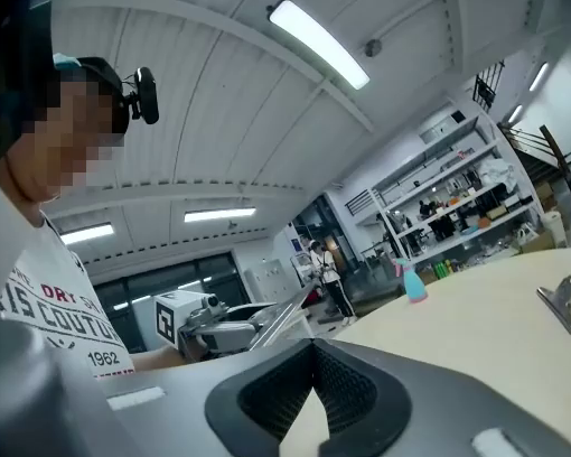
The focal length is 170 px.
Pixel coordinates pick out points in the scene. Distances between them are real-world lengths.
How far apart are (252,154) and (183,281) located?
3.099 m

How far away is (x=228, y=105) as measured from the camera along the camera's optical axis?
1.548m

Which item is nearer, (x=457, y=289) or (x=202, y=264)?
(x=457, y=289)

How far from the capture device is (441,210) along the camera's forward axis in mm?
1609

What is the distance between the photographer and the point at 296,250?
4928mm

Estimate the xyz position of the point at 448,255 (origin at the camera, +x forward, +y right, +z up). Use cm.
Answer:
(194.4, 258.5, -36.8)

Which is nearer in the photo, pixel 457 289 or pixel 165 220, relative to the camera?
pixel 457 289

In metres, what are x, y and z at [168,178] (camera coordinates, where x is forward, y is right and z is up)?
(1.983, -1.484, 0.652)

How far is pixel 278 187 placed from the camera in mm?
3260

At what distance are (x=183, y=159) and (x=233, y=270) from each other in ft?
9.647

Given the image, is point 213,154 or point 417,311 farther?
point 213,154

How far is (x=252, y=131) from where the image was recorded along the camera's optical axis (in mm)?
1956

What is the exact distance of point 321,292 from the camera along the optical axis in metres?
4.232

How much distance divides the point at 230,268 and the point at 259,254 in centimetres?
80.5

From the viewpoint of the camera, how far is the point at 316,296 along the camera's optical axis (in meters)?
4.203

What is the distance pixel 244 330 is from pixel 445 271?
102.59 inches

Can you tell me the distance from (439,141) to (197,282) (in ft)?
16.566

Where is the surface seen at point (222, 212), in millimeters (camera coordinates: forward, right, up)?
(2531, -946, 251)

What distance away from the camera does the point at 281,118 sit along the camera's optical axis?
6.307 feet

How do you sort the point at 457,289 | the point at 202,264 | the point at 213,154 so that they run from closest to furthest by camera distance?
the point at 457,289 → the point at 213,154 → the point at 202,264

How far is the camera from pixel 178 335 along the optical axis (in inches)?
7.89

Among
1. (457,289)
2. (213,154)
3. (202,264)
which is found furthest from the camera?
(202,264)

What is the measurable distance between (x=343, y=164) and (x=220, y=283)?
373.0 cm
